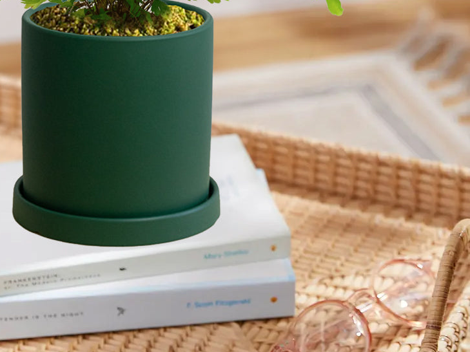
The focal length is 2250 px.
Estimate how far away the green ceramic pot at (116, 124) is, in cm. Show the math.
Edge pixels: (176, 3), (176, 240)
Real size ≈ 13.5 cm
Size in the image = 240 − 3 = 237 px
Distance from the camera = focal length × real size ÷ size in the image = 2250 × 13.5 ÷ 237 = 128.2 cm
